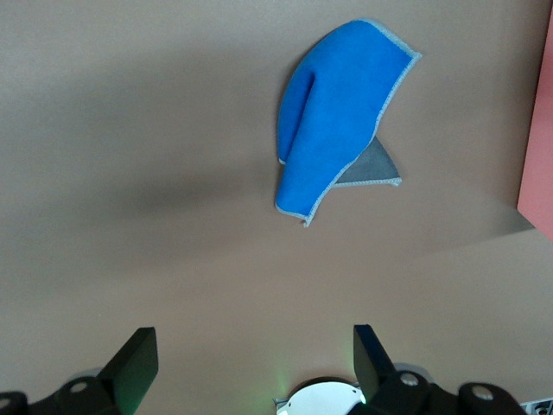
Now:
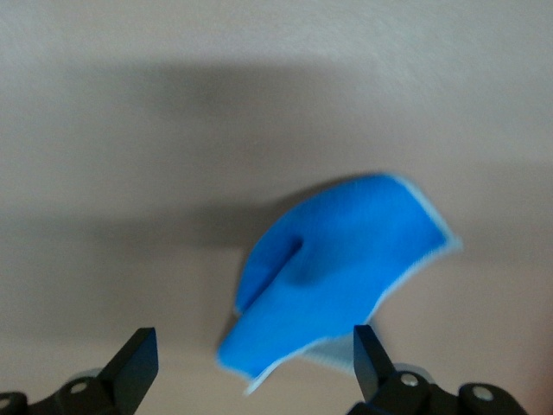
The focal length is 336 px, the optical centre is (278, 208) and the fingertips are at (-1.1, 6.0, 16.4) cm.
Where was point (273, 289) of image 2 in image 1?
[303, 125]
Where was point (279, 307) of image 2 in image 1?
[312, 138]
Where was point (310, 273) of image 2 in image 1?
[325, 102]
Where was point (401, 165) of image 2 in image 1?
[365, 11]
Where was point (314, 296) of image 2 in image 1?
[332, 121]
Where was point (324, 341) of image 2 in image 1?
[348, 167]
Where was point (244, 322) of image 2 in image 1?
[289, 165]
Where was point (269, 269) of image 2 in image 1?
[297, 111]
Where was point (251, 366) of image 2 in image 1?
[303, 204]
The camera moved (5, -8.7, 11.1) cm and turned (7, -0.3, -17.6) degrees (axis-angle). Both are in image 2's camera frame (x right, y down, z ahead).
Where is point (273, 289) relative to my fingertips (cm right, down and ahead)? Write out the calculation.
Match in image 1: (303, 125)
Lens distortion: small
With the camera's turn undone = (303, 125) rotated by (-7, 0.3, 17.6) degrees = (321, 178)
Parallax in y = 178 - 289 = -111 px
Pixels from centre = 178 - 208 = -30 px
Depth = (focal length · move down - pixels from centre · move ahead) / parallax = (336 · (-8.7) - (-30) · 11.1) / (-111) = (-2923.2 - (-333)) / (-111) = -2590.2 / (-111) = 23.3 cm
Right of the camera = (x - centre x) · depth / focal length = (273 - 278) · 23.3 / 336 = -0.3 cm
Down from the camera = (y - centre y) · depth / focal length = (289 - 208) · 23.3 / 336 = 5.6 cm
From the fingertips = (right, down, depth) - fingertips = (-0.3, 5.6, 23.3) - (-1.1, 6.0, 16.4) = (0.8, -0.4, 6.9) cm
Is that point where the fingertips would close? no
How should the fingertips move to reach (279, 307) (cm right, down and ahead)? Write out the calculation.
Match in image 1: (312, 138)
Lens distortion: small
With the camera's turn undone = (312, 138) rotated by (-7, 0.3, 17.6) degrees = (326, 193)
Parallax in y = 193 - 307 = -114 px
Pixels from centre = 193 - 208 = -15 px
Depth = (focal length · move down - pixels from centre · move ahead) / parallax = (336 · (-8.7) - (-15) · 11.1) / (-114) = (-2923.2 - (-166.5)) / (-114) = -2756.7 / (-114) = 24.2 cm
Right of the camera = (x - centre x) · depth / focal length = (279 - 278) · 24.2 / 336 = 0.1 cm
Down from the camera = (y - centre y) · depth / focal length = (307 - 208) · 24.2 / 336 = 7.1 cm
From the fingertips = (right, down, depth) - fingertips = (0.1, 7.1, 24.2) - (-1.1, 6.0, 16.4) = (1.2, 1.1, 7.8) cm
Is that point where the fingertips would close? no
